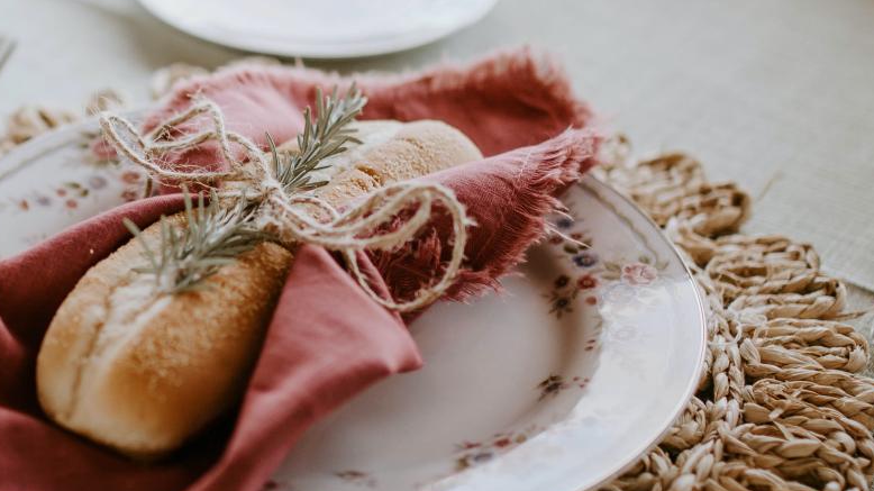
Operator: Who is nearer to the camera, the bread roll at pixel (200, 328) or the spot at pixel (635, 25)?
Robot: Should be the bread roll at pixel (200, 328).
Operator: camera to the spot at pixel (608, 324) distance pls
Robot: I'd say 30.3 inches.
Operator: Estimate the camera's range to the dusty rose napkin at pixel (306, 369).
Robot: Estimated at 27.1 inches.
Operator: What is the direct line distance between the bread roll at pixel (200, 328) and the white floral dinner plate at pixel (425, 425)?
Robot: Looks like 3.4 inches.
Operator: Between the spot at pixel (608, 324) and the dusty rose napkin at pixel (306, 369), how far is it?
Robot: It comes to 5.2 inches.
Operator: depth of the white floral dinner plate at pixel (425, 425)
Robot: The white floral dinner plate at pixel (425, 425) sits about 29.0 inches away.
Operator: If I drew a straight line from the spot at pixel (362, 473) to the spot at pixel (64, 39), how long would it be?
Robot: About 13.8 inches apart.
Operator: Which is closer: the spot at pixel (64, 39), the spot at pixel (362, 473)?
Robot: The spot at pixel (362, 473) is closer.
